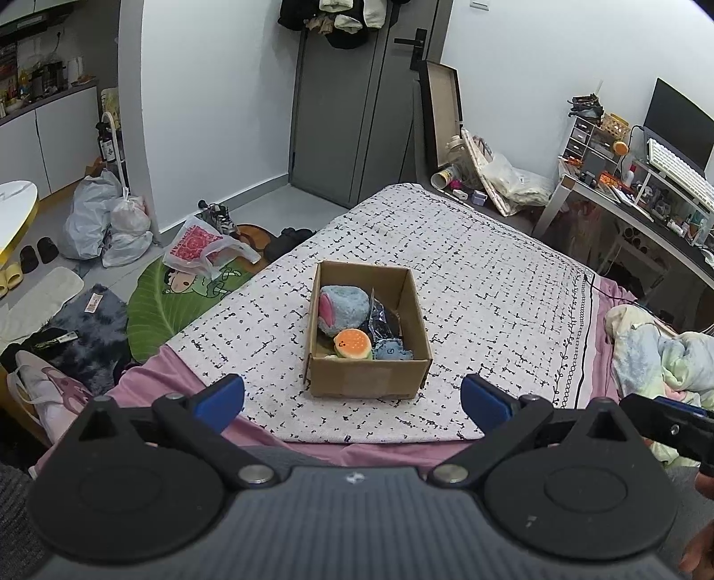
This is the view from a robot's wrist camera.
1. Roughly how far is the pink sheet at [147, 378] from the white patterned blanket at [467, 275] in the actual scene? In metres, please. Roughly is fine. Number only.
0.64
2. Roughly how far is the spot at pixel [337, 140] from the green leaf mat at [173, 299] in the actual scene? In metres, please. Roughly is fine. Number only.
1.13
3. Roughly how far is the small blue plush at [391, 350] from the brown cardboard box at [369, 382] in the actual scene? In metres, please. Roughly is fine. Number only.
0.07
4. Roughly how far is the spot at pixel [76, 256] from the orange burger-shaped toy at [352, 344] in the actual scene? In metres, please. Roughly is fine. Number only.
1.40
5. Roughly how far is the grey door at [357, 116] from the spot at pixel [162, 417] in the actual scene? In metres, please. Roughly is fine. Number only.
1.68
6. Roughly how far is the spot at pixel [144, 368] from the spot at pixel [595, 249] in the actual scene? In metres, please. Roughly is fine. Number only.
1.42
